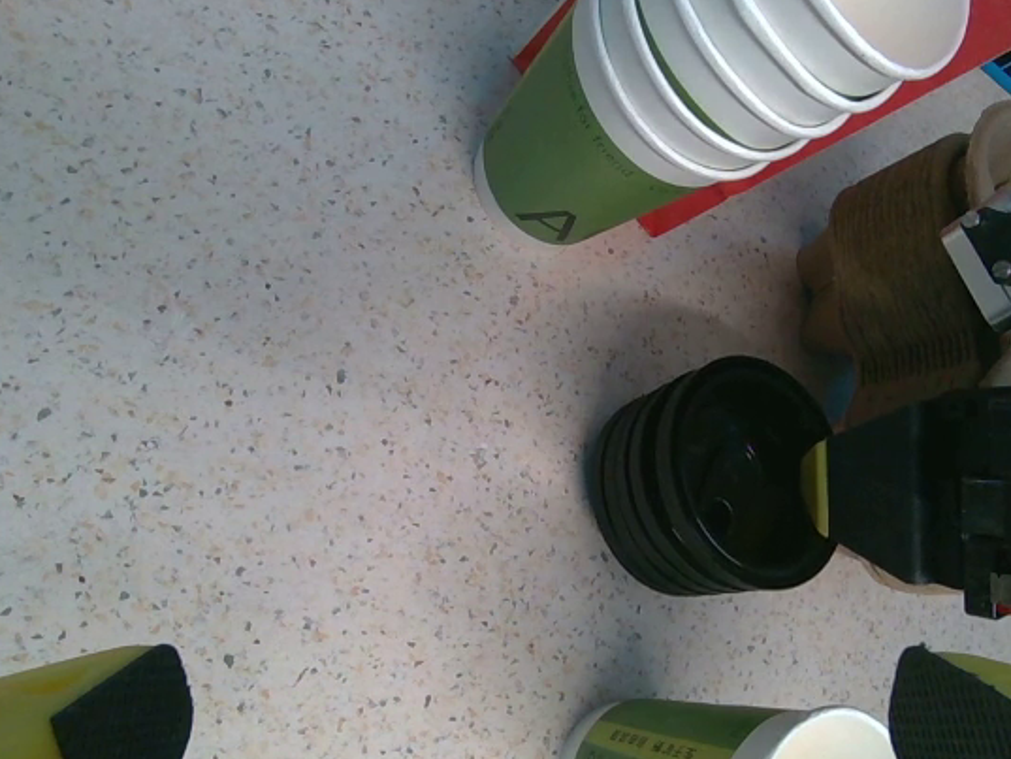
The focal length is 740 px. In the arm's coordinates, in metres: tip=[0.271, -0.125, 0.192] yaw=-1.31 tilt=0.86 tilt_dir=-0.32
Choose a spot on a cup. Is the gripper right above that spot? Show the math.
Cup: pixel (865, 29)
Going straight down, the gripper lands at: (250, 616)
Error right in the image ≈ 0.099 m
Error up in the image ≈ 0.146 m
Image right, in the arm's axes = (cos(yaw), sin(yaw)) = (cos(-1.31), sin(-1.31)) = (0.258, -0.966)
Image up, in the arm's axes = (-sin(yaw), cos(yaw)) = (0.966, 0.258)
Move = error right * image right + error up * image up = 0.099 * (0.258, -0.966) + 0.146 * (0.966, 0.258) = (0.167, -0.058) m
Target = tip + move = (0.271, -0.125) + (0.167, -0.058) = (0.438, -0.183) m
Distance to move = sqrt(0.167^2 + (-0.058)^2) = 0.177 m
Lined up (within 0.02 m)? 0.177 >= 0.02, so no
